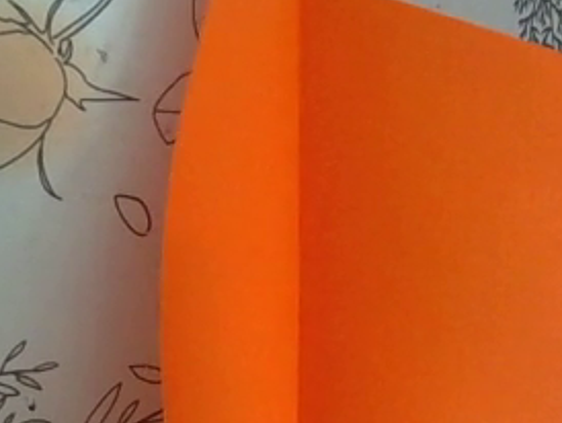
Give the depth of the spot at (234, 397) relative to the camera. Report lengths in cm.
9.7 cm.
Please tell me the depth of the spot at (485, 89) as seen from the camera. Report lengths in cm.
10.3 cm.
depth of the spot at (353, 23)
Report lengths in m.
0.105 m.
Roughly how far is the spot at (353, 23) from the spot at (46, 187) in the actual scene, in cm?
4.4 cm.
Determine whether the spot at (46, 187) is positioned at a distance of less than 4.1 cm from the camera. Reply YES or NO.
NO.
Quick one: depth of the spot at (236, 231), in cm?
9.8 cm.
